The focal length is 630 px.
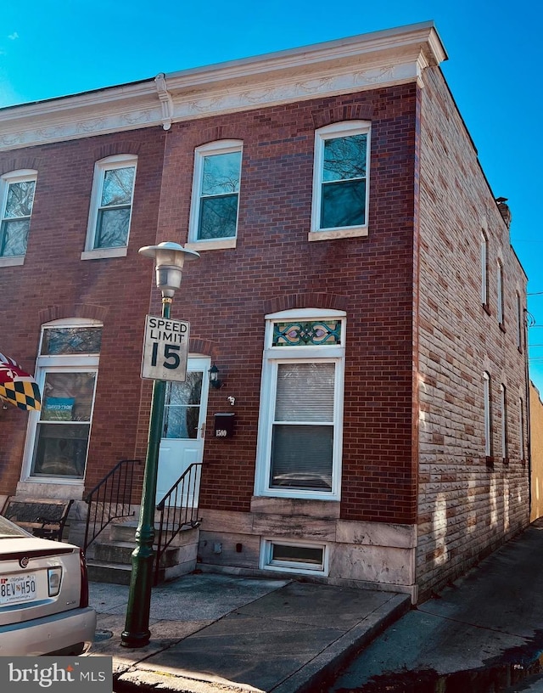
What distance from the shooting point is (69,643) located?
4.31 m

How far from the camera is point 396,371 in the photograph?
874 centimetres

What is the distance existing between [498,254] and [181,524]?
11024mm

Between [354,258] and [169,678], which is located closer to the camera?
[169,678]

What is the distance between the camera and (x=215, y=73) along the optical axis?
35.1ft

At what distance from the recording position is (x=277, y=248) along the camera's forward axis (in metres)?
9.93

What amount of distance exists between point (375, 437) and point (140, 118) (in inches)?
287

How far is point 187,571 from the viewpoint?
888cm

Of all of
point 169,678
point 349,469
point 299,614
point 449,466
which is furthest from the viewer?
point 449,466

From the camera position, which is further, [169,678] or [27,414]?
[27,414]

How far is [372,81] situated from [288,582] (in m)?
7.57

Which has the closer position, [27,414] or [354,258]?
[354,258]

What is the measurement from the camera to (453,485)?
1050 cm

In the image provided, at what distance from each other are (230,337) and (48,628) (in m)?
6.13

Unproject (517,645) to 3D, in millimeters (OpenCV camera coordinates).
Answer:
(2635, 3209, 6754)

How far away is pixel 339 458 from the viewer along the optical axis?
29.1 ft

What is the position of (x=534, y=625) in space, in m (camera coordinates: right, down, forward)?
(3.20, 3.38, 7.64)

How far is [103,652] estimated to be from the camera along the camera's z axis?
5488mm

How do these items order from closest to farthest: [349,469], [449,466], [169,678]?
[169,678]
[349,469]
[449,466]

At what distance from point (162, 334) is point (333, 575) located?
433 centimetres

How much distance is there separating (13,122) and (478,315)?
10.2m

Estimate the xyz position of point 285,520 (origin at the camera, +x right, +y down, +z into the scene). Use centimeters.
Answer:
(20, 244, 886)

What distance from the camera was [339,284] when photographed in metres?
9.39
